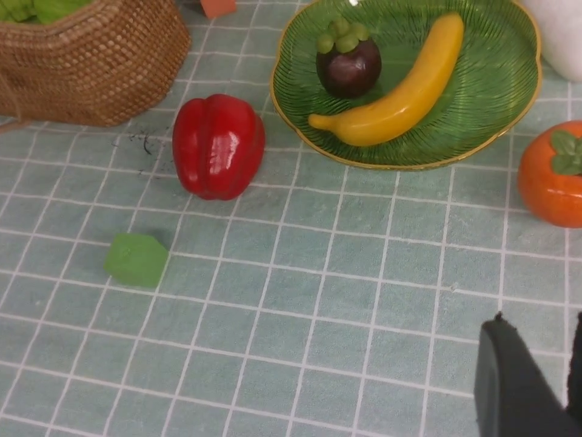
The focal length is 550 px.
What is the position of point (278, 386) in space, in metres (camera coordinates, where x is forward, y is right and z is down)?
(0.428, -0.010, 0.131)

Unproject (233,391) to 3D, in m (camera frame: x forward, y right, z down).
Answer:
(0.434, -0.045, 0.136)

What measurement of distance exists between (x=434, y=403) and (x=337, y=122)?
9.97 inches

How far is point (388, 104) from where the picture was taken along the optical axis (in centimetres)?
47.7

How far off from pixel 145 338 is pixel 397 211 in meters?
0.241

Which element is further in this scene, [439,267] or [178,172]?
[178,172]

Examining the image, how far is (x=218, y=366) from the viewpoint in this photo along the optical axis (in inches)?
17.55

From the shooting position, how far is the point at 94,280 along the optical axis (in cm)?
51.0

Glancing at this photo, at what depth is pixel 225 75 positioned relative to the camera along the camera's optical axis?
0.604m

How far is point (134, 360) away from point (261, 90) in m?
0.293

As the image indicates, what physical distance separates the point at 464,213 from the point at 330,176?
126 millimetres

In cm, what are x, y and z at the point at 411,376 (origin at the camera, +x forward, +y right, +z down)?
(41.0, 9.1, 11.9)

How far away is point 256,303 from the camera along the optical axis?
18.32 inches

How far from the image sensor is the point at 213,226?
1.677 feet

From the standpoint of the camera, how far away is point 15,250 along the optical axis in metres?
0.546

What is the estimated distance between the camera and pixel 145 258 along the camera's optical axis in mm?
476

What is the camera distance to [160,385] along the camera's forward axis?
44.9 centimetres

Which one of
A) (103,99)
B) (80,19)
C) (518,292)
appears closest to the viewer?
(518,292)

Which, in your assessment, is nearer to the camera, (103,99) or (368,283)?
(368,283)

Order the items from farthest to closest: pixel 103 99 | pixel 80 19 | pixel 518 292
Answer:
pixel 103 99 → pixel 80 19 → pixel 518 292

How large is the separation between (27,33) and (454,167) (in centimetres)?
39.5

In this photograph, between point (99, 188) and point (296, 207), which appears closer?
point (296, 207)

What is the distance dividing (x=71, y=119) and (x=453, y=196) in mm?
401
